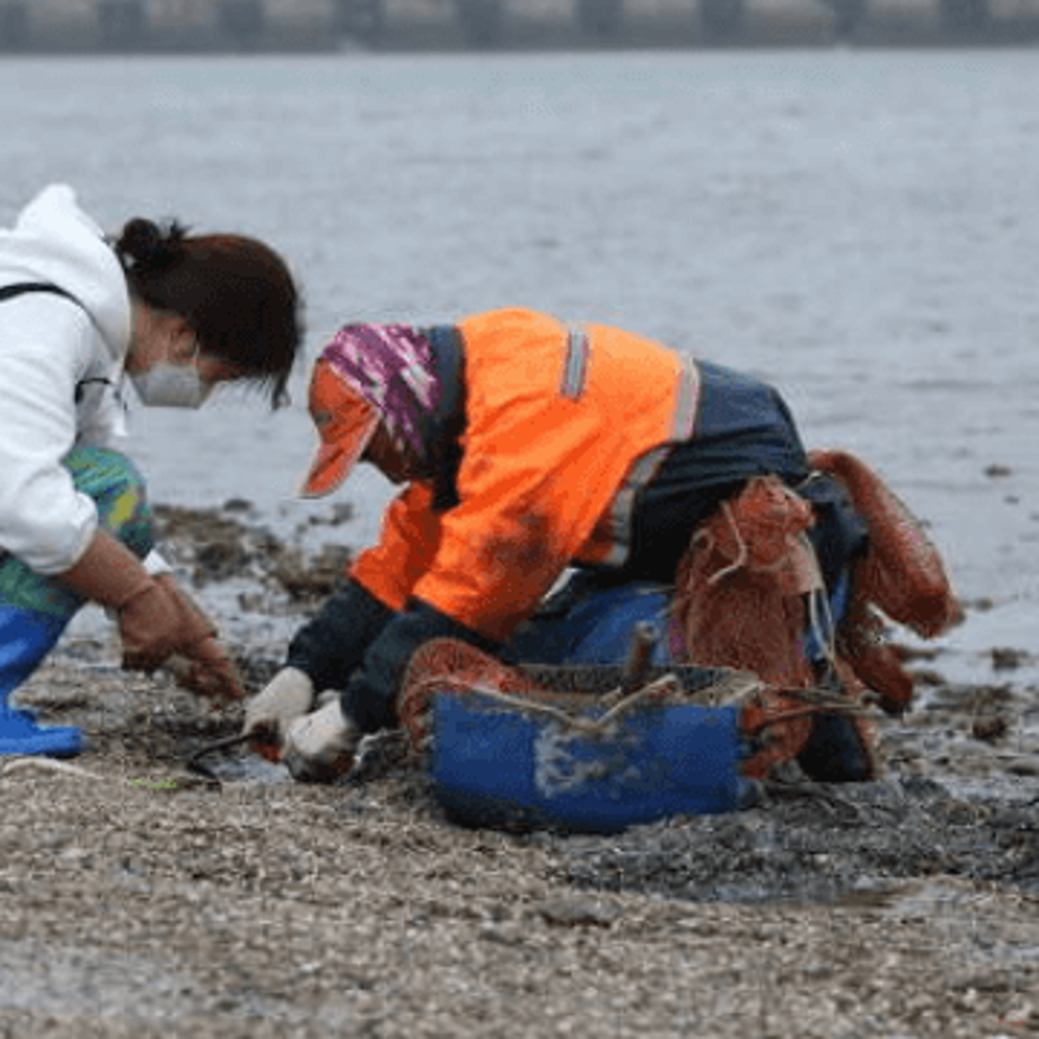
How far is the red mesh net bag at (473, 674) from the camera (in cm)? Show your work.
Opposite edges: (408, 744), (530, 681)
Real size ~ 25.2 cm
Size in the image = sqrt((530 - 408)**2 + (744 - 681)**2) = 137 px
Focal length ~ 3430 px
Distance from the camera = focal length * real size / size in the image = 3430 * 25.2 / 137 = 630.9 cm
